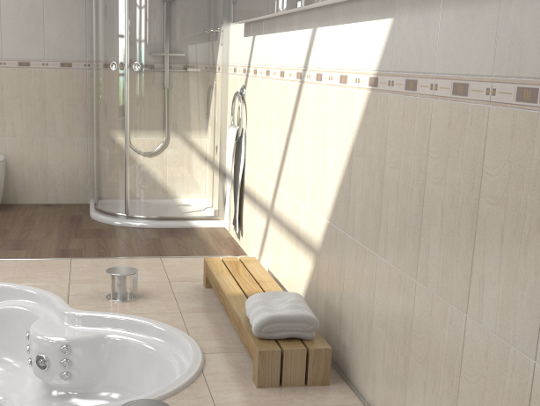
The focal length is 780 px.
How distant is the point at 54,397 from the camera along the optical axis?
10.8ft

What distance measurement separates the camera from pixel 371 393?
101 inches

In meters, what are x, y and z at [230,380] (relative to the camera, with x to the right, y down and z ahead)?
(-0.14, 0.62, 2.72)

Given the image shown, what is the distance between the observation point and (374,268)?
8.36 ft

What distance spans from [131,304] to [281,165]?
964 mm

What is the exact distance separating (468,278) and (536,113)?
46cm

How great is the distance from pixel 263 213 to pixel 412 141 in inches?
75.2

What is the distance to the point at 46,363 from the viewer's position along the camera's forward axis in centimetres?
320

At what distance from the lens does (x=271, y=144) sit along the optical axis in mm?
3944

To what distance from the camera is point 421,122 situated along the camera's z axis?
221 cm

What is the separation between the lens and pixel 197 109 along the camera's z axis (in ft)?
16.8

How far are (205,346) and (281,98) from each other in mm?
1308

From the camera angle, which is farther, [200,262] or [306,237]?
[200,262]

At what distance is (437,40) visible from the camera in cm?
212

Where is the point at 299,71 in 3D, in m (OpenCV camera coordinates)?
(0.12, -0.56, 3.44)

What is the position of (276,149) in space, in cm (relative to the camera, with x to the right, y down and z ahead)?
(3, -26, 384)

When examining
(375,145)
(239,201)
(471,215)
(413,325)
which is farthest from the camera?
(239,201)

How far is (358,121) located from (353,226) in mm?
359

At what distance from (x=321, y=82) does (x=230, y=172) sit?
1547mm

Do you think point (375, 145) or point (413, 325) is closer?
point (413, 325)

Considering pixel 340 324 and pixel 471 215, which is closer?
pixel 471 215

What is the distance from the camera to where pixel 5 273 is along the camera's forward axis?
391cm

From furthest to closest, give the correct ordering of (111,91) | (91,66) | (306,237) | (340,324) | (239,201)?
(91,66) → (111,91) → (239,201) → (306,237) → (340,324)
